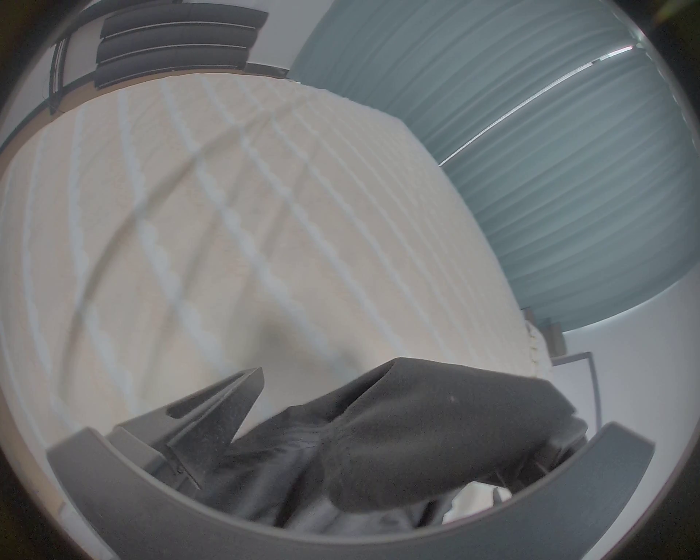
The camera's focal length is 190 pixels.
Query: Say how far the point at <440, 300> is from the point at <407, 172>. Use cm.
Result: 37.5 cm
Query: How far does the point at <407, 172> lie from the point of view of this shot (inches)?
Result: 19.0 in
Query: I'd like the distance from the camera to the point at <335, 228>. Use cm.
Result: 23.5 cm
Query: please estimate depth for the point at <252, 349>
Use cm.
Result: 13.6 cm
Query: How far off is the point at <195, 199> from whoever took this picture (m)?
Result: 0.142 m
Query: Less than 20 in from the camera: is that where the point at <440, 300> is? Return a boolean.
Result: True
